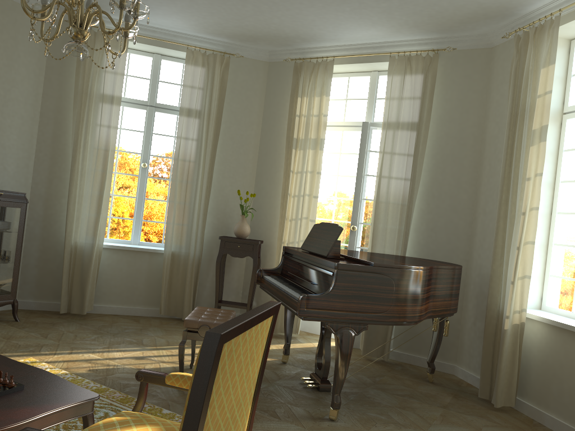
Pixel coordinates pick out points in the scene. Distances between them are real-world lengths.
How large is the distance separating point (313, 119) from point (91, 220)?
2915mm

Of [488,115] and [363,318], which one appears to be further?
[488,115]

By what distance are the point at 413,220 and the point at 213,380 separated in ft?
14.7

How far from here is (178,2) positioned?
5334 millimetres

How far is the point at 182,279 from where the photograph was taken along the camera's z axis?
6272 mm

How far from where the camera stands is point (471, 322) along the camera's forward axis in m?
5.10

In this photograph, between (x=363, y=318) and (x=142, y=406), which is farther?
(x=363, y=318)

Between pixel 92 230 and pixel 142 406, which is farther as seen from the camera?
pixel 92 230

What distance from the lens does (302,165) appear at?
611 centimetres

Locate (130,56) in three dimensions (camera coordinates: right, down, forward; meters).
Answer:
(-2.05, -2.07, 6.49)

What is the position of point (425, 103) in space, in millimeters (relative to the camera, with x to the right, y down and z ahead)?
(1492, -1213, 5390)

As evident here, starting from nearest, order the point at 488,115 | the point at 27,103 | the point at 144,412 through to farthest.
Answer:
the point at 144,412
the point at 488,115
the point at 27,103

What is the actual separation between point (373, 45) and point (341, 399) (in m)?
3.98

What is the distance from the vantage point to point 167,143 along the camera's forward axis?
262 inches

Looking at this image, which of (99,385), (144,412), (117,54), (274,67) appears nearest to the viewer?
(117,54)

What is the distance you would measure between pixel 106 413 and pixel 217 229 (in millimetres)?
3438

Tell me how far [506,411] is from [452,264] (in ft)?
4.36

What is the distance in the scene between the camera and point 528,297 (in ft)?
15.1

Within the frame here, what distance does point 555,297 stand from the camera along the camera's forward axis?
4513mm

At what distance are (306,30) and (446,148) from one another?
2071mm

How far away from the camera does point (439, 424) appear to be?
3807 millimetres

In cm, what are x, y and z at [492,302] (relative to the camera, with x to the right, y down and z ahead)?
(186, 79, 453)

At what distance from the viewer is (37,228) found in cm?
596
